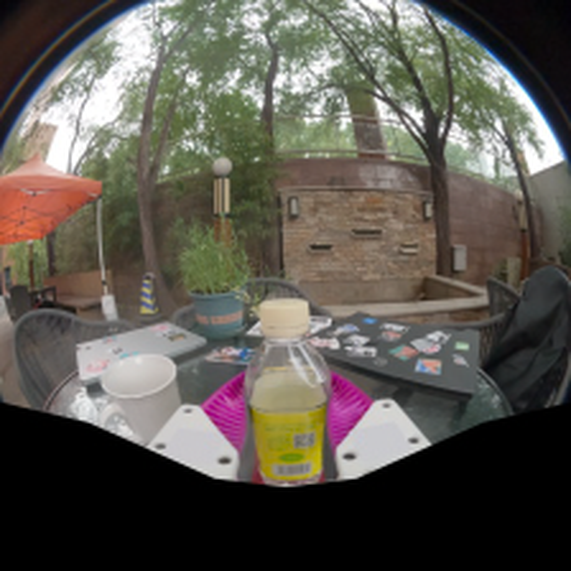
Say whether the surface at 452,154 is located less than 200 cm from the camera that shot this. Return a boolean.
False
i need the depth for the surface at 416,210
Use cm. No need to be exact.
Approximately 296 cm.
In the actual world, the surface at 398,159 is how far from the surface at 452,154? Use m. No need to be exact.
Approximately 1.32 m.
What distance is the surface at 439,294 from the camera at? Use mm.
Approximately 2686 mm.
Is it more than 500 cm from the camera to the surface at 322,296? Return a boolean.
False
